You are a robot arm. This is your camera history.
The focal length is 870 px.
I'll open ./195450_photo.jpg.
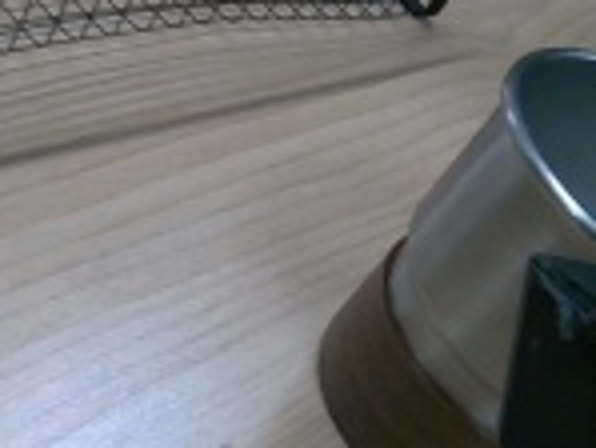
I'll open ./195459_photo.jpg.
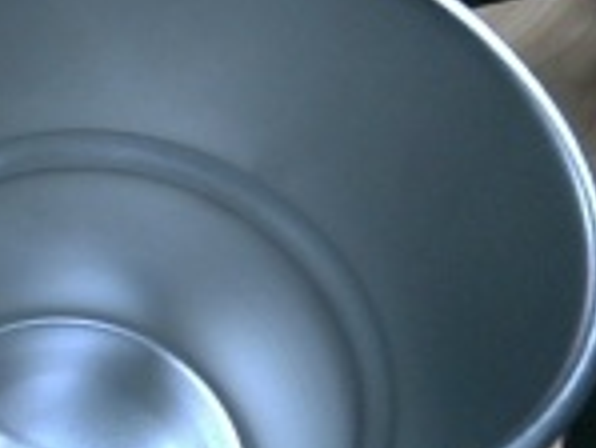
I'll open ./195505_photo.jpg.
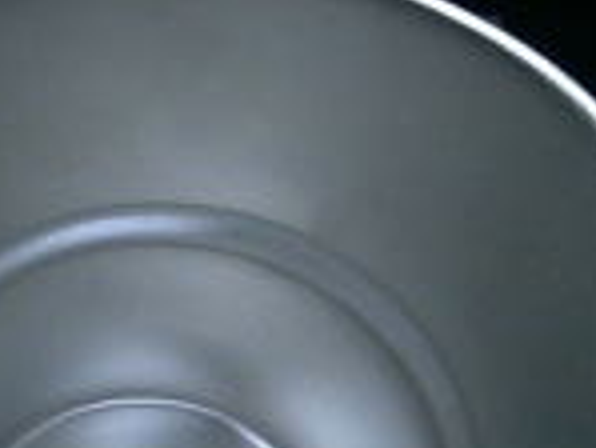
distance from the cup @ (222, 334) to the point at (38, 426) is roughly 0.03 m
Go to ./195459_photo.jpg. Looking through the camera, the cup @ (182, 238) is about 0.12 m away.
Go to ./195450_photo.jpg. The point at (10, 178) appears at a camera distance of 0.22 m.
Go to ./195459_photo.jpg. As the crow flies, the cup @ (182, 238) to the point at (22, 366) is 0.03 m.
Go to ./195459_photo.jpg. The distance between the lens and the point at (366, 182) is 0.10 m.
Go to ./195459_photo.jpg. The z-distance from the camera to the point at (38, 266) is 0.12 m.
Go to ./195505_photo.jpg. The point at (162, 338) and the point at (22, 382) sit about 0.02 m from each other.
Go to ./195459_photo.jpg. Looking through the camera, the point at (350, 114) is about 0.10 m away.
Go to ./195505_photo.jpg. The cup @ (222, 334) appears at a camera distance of 0.12 m.
